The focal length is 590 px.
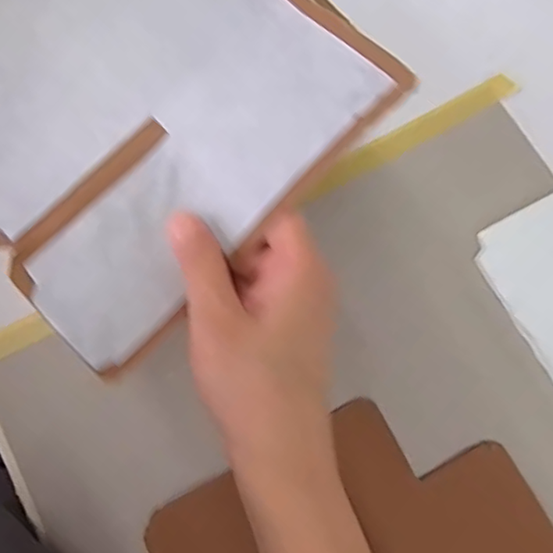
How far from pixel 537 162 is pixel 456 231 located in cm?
7.1

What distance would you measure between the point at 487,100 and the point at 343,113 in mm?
181

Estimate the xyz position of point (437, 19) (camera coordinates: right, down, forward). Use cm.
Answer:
(10.8, -17.8, 41.0)

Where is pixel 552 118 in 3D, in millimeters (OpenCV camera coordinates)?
(175, -104, 398)

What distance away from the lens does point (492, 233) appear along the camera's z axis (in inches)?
14.82

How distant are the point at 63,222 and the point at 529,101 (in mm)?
309

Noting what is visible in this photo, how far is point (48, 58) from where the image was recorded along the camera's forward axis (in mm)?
278

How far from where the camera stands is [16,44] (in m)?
0.279

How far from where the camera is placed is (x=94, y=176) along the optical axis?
27.0 cm

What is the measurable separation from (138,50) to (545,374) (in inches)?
11.35

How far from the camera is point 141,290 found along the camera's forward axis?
260 mm

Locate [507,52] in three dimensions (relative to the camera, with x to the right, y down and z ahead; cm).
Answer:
(15.2, -15.2, 40.9)

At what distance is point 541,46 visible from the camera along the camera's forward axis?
1.345 ft

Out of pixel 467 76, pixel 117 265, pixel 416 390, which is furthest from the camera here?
pixel 467 76

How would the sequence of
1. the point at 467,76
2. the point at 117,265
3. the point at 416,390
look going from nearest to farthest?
the point at 117,265, the point at 416,390, the point at 467,76

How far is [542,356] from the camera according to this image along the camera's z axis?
1.200ft

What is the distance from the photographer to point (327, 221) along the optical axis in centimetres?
37.2

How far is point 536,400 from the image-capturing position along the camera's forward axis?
1.188 feet

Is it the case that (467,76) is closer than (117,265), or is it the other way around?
(117,265)

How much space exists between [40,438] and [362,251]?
219mm

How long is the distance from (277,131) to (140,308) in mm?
100

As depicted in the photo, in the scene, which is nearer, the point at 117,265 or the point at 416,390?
the point at 117,265
